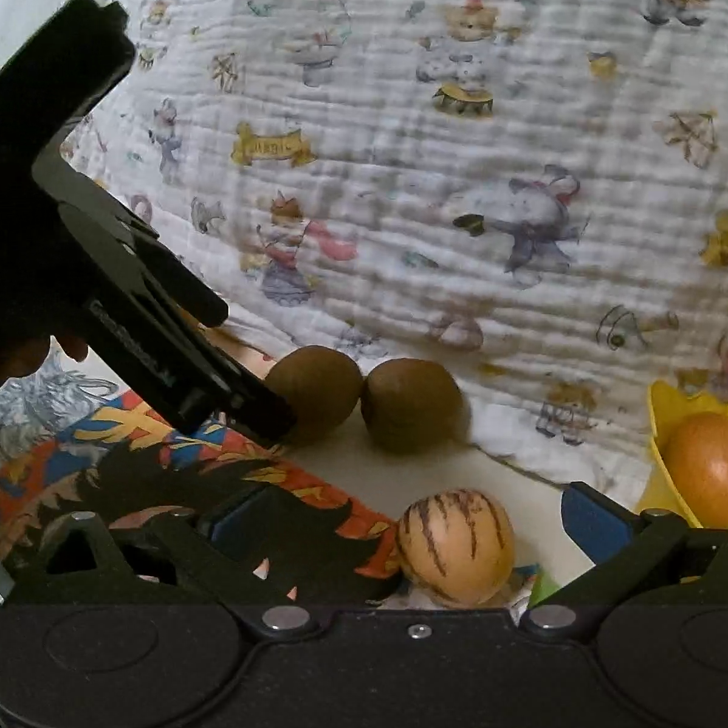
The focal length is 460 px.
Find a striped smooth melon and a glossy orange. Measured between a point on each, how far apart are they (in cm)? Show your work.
Striped smooth melon: pixel (456, 546), depth ≈ 17.3 cm
Glossy orange: pixel (722, 469), depth ≈ 16.3 cm
Offset across the image ≈ 12.0 cm
Depth offset = 17.3 - 16.3 = 1.0 cm
Distance = √(offset across the image² + depth offset²) = √(12.0² + 1.0²) = 12.0 cm
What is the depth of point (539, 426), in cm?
29.6
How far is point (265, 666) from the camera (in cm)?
4.5
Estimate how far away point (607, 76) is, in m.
0.190
